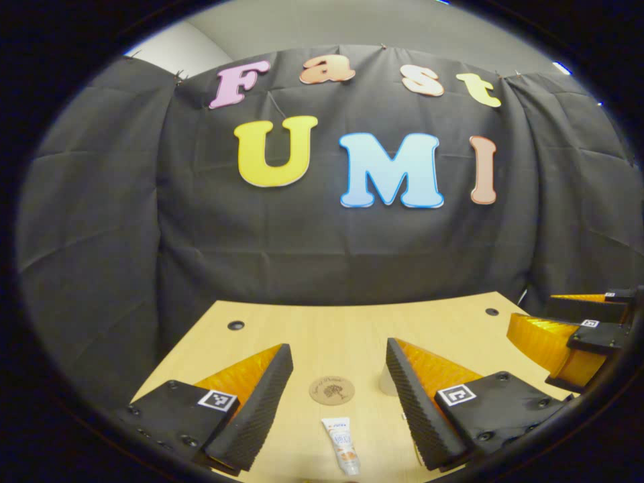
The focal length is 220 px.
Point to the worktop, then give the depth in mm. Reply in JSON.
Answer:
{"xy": [320, 336], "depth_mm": 551}

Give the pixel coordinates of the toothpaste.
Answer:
(341,453)

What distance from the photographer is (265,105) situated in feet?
2.208

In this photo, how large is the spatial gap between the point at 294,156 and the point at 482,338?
3.003ft

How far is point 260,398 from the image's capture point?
70 millimetres

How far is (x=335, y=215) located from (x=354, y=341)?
481 millimetres

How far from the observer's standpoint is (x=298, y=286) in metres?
0.811

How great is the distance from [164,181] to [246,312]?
0.748m

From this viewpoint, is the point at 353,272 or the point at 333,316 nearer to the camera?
the point at 333,316

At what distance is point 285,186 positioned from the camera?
0.748 m

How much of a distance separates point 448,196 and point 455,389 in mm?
820

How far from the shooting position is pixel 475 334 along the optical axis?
0.460 m

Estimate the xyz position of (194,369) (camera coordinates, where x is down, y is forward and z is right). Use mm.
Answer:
(351, 364, -319)

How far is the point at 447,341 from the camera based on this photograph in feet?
1.520

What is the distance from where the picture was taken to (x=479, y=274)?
2.474 ft

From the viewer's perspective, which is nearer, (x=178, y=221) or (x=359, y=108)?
(x=359, y=108)

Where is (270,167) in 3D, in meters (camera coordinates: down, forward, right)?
(-0.304, 0.720, -0.188)

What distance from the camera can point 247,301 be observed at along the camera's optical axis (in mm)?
835
